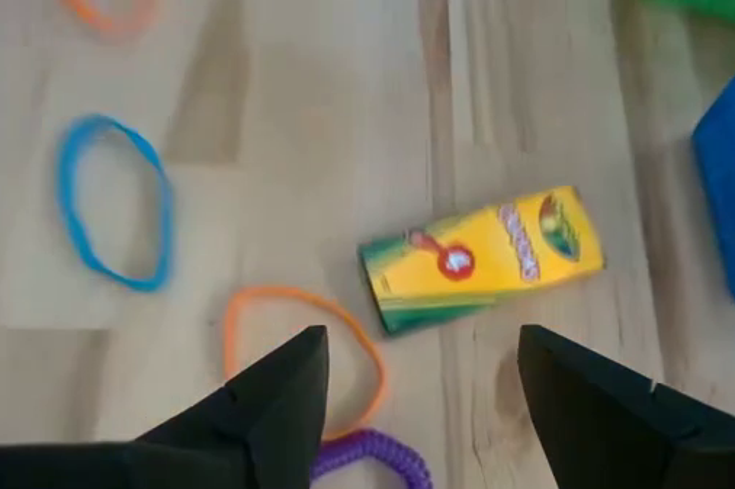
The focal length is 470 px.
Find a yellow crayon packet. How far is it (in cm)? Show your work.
Position in the image: (480, 261)
Edges: (372, 291), (590, 225)
Apparent size = √((590 - 372)² + (291 - 225)²) = 228 px
Actual size ≈ 9.6 cm
Depth = focal length × actual size / apparent size = 470 × 9.6 / 228 = 19.8 cm
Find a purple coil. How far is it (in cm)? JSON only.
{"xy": [379, 472], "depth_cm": 17.1}
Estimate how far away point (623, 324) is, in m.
0.200
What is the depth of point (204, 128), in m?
0.202
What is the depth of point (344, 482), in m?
0.169
